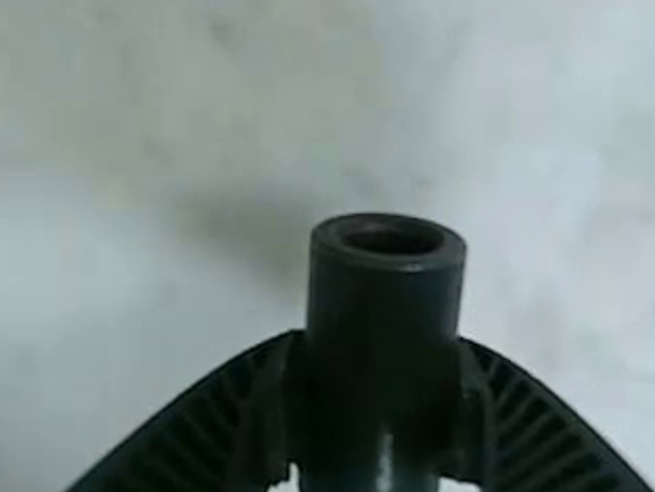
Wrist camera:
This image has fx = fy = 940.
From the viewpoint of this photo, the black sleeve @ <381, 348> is 11.4 cm away.
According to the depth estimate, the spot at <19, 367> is 14.9 cm from the camera.
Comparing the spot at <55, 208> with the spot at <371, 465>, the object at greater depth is the spot at <55, 208>.
